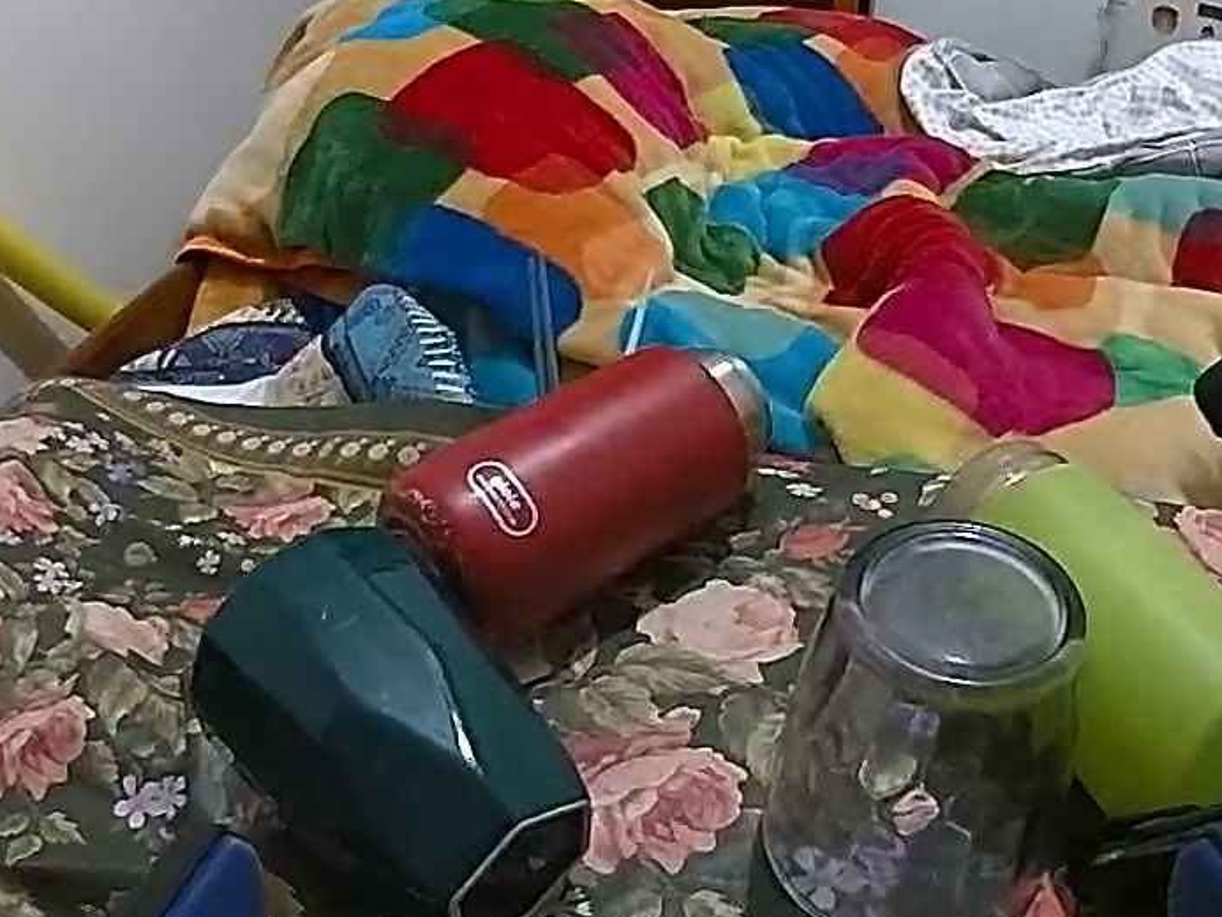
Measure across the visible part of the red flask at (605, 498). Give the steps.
Real size ~ 5.7 cm
Opposite edges: (538, 399), (646, 558)
Size in the image = sqrt((646 - 538)**2 + (558 - 399)**2) = 192 px
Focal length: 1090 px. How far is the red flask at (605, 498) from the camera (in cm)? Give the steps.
Distance = focal length * real size / size in the image = 1090 * 5.7 / 192 = 32.4 cm
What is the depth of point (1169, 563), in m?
0.261
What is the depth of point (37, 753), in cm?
31.3
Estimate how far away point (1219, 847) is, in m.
0.100
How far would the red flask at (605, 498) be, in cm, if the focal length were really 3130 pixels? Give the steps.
Distance = focal length * real size / size in the image = 3130 * 5.7 / 192 = 92.9 cm
